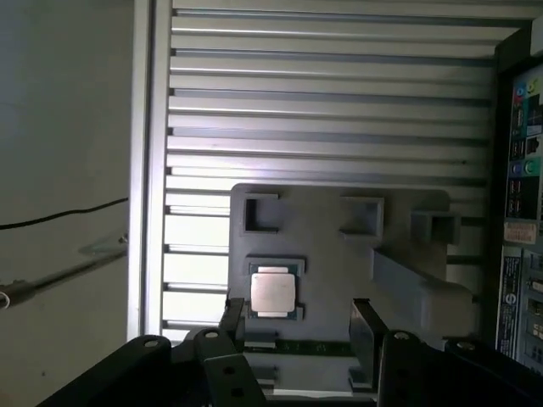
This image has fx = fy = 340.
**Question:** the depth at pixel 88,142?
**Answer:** ~1173 millimeters.

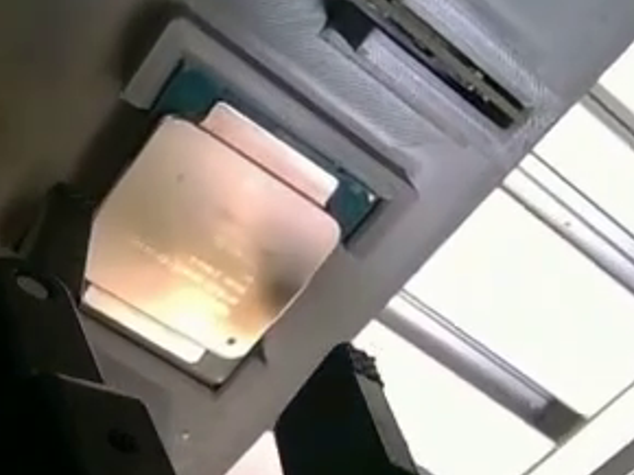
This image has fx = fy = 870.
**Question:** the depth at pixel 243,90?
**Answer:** ~159 millimeters.

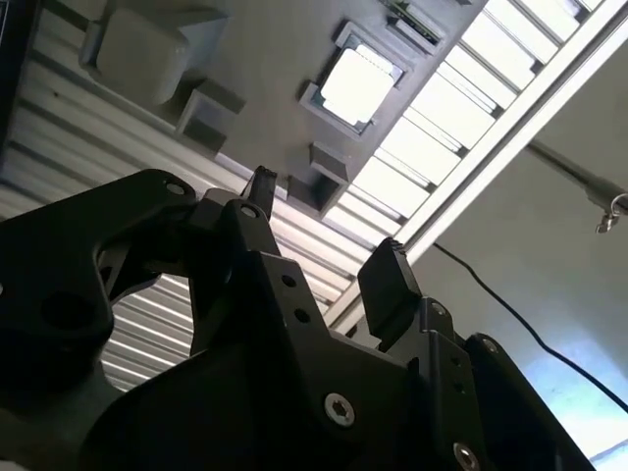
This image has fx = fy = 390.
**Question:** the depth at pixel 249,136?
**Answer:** ~309 millimeters.

